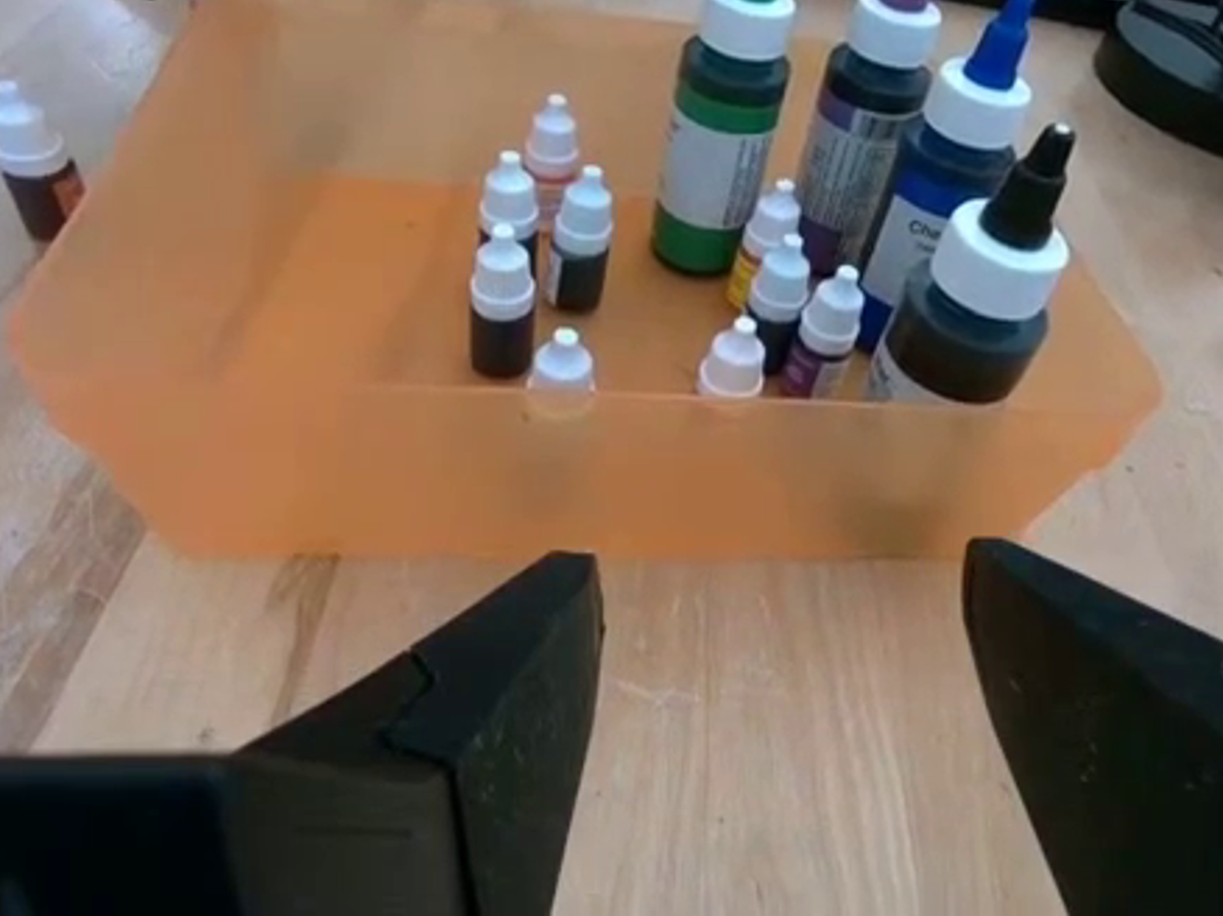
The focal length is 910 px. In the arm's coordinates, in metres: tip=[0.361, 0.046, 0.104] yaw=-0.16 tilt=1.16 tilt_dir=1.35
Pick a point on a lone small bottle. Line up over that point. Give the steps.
Lone small bottle: pixel (32, 163)
Going straight down, the gripper lands at: (672, 888)
Offset right in the image ~ -0.200 m
Offset up in the image ~ 0.174 m
Image right, in the arm's axes = (cos(yaw), sin(yaw)) = (cos(-0.16), sin(-0.16)) = (0.987, -0.159)
Image up, in the arm's axes = (-sin(yaw), cos(yaw)) = (0.159, 0.987)
Move = offset right * image right + offset up * image up = -0.200 * (0.987, -0.159) + 0.174 * (0.159, 0.987) = (-0.170, 0.204) m
Target = tip + move = (0.361, 0.046) + (-0.170, 0.204) = (0.191, 0.250) m
Length of the move = sqrt((-0.170)**2 + 0.204**2) = 0.266 m
Lined up before the move (within 0.02 m)? 0.266 >= 0.02, so no
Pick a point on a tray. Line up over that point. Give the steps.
Tray: pixel (221, 456)
Going straight down, the gripper lands at: (672, 888)
Offset right in the image ~ -0.102 m
Offset up in the image ~ 0.063 m
Image right, in the arm's axes = (cos(yaw), sin(yaw)) = (cos(-0.16), sin(-0.16)) = (0.987, -0.159)
Image up, in the arm's axes = (-sin(yaw), cos(yaw)) = (0.159, 0.987)
Move = offset right * image right + offset up * image up = -0.102 * (0.987, -0.159) + 0.063 * (0.159, 0.987) = (-0.091, 0.078) m
Target = tip + move = (0.361, 0.046) + (-0.091, 0.078) = (0.270, 0.124) m
Length of the move = sqrt((-0.091)**2 + 0.078**2) = 0.120 m
Lined up before the move (within 0.02 m)? 0.120 >= 0.02, so no
